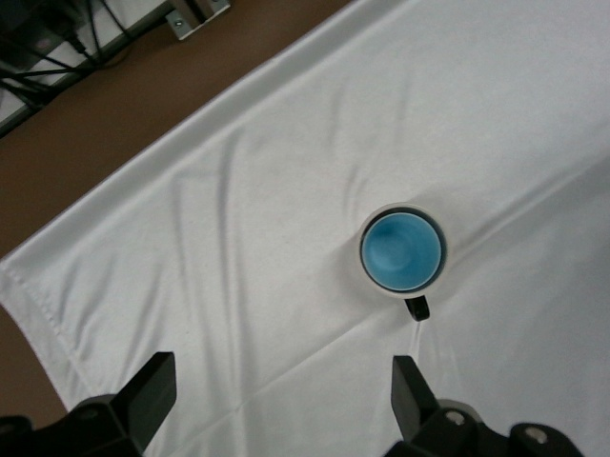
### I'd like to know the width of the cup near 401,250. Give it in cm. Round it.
9 cm

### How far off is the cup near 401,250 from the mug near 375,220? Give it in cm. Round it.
4 cm

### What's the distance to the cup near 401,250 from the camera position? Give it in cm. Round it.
37 cm

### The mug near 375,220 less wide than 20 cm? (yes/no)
yes

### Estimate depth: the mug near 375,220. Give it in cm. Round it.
37 cm

